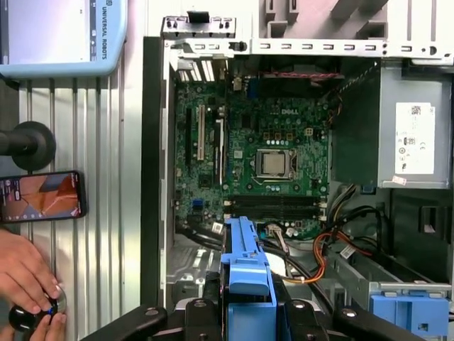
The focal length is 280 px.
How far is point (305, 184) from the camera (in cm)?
44.9
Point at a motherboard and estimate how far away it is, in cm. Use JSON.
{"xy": [251, 154], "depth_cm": 44.9}
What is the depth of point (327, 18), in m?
0.45
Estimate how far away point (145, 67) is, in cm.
29.5
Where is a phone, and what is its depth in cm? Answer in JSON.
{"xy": [51, 195], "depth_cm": 46.0}
